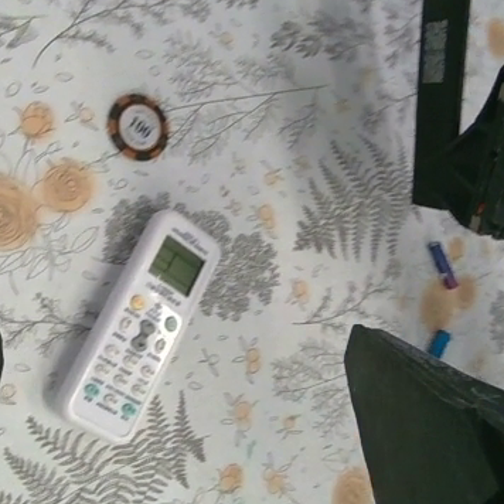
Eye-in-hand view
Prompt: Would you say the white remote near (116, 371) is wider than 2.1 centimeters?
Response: yes

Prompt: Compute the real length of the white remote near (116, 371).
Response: 12.9 centimeters

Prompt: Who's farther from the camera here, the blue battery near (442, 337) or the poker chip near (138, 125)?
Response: the blue battery

